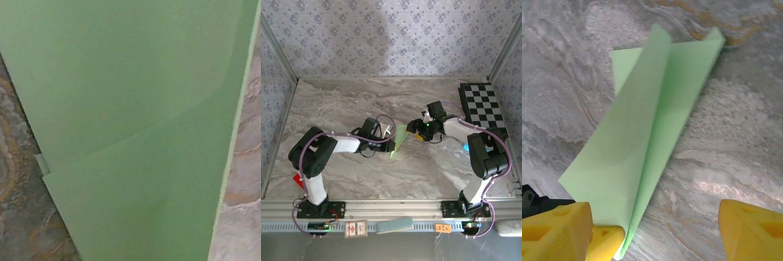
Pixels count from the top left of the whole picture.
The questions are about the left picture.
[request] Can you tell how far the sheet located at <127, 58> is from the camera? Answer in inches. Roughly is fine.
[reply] 4
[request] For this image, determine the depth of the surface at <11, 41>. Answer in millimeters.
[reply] 92
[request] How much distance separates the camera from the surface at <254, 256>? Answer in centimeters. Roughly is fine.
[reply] 13
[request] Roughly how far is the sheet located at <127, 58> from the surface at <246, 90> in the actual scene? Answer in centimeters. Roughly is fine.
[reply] 5
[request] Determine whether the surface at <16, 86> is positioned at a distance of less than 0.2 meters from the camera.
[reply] yes
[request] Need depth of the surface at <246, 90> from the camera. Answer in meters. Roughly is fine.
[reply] 0.14
